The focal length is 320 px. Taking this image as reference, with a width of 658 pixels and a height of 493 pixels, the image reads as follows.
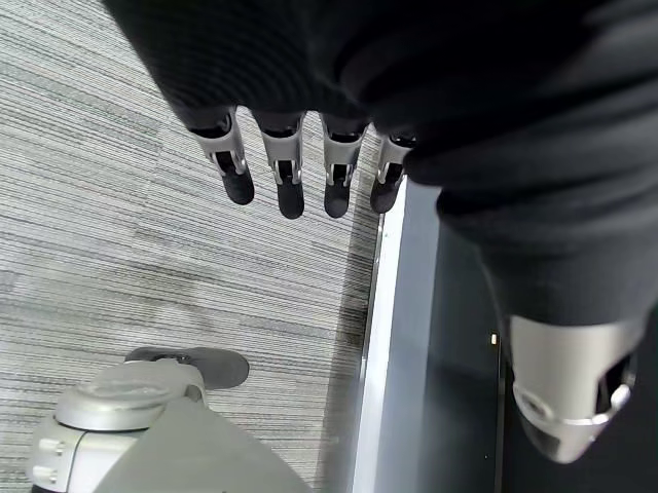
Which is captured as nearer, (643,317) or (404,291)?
(643,317)

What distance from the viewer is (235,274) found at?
1.809 feet

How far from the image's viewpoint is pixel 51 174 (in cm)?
46.3

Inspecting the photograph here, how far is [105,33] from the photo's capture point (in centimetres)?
51.4

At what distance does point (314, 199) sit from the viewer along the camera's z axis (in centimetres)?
62.9

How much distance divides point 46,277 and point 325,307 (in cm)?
42.2

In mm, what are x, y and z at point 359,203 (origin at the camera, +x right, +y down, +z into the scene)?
(48, -128, 673)

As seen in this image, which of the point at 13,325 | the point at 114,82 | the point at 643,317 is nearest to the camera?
the point at 643,317

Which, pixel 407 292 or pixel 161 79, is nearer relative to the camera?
pixel 161 79

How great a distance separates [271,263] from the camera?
1.902ft

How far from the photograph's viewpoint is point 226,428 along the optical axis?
0.179 meters

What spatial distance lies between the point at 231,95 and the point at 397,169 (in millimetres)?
88

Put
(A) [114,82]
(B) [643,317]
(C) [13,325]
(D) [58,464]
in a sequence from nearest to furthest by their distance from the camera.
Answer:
(B) [643,317] → (D) [58,464] → (C) [13,325] → (A) [114,82]

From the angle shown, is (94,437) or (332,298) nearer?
(94,437)

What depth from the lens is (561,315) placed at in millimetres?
64

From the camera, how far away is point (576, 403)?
0.246 ft

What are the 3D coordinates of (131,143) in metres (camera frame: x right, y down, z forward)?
(-0.324, -0.193, 0.511)

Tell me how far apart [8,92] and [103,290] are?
0.310 m

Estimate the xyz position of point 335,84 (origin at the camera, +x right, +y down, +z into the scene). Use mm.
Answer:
(0, -36, 64)

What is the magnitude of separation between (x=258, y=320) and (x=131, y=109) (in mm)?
400

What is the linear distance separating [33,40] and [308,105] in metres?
0.664

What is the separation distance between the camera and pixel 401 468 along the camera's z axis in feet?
1.652

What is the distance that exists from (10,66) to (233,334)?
1.676ft
